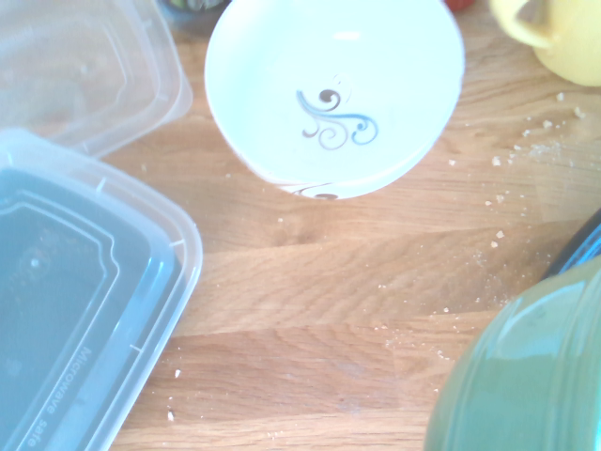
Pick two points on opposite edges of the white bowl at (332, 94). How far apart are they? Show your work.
Real span ≈ 13.0 cm
Opposite edges: (208, 99), (457, 99)
Span in pixels = 457 - 208 = 249 px
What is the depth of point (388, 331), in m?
0.328
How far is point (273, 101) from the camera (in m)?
0.356
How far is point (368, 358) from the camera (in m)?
0.324
